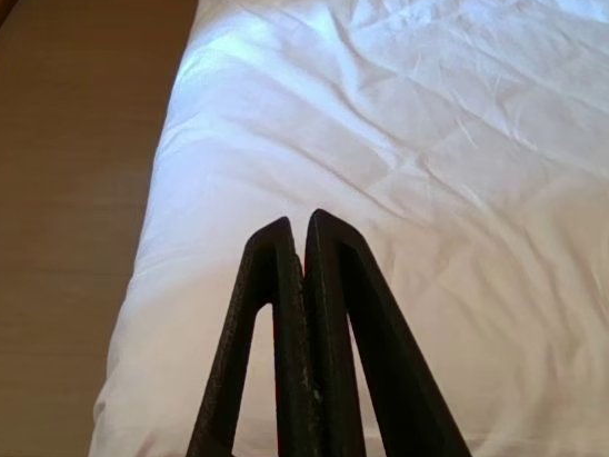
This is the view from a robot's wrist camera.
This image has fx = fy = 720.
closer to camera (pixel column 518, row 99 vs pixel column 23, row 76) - Pixel column 518, row 99.
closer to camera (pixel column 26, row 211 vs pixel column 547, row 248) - Pixel column 547, row 248.
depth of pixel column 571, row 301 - 53.3 cm.
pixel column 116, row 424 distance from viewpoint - 48.4 cm.
